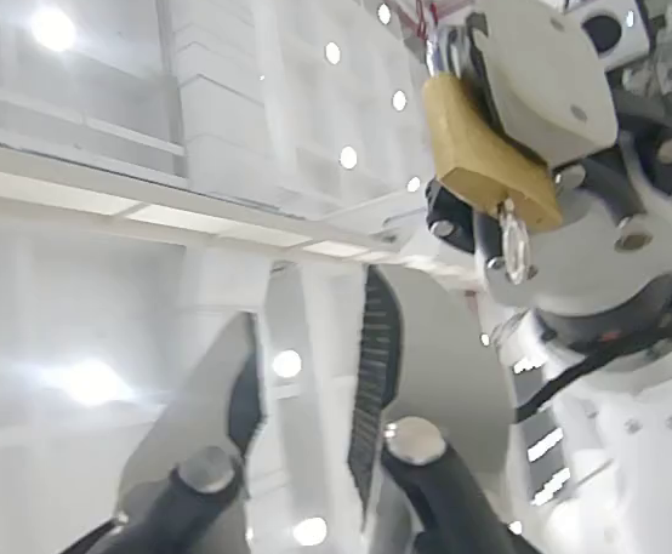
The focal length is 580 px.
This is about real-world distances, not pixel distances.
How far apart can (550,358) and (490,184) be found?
14.9cm

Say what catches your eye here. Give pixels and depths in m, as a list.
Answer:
- small silver key (517, 245): 0.220 m

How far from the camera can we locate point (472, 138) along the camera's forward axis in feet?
0.665

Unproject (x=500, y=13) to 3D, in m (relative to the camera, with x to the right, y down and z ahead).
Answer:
(0.058, -0.093, 0.213)

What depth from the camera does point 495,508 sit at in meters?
0.095

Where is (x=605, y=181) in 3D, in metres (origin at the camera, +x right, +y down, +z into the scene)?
(0.102, -0.037, 0.230)

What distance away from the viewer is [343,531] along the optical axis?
4.931 meters

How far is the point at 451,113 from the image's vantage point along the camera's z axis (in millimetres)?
206

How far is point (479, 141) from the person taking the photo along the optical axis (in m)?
0.204

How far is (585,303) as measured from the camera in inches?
10.53

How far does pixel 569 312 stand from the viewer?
27.3 centimetres

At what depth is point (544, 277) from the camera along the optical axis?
25.4 centimetres
